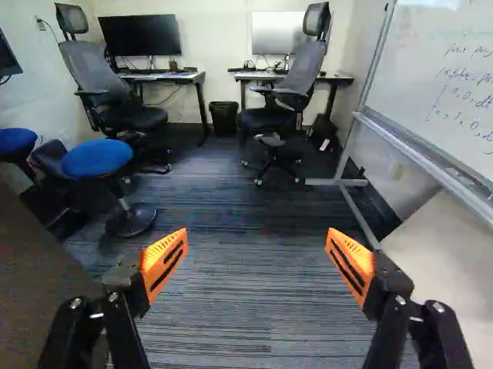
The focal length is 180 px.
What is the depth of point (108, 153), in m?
0.942
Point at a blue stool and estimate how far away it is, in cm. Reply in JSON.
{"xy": [98, 159], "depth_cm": 91.6}
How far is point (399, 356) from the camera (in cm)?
7.7
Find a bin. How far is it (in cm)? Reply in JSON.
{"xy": [223, 111], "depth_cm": 234.7}
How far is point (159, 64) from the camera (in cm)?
224.2
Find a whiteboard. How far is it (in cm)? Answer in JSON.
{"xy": [432, 84], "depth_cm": 70.0}
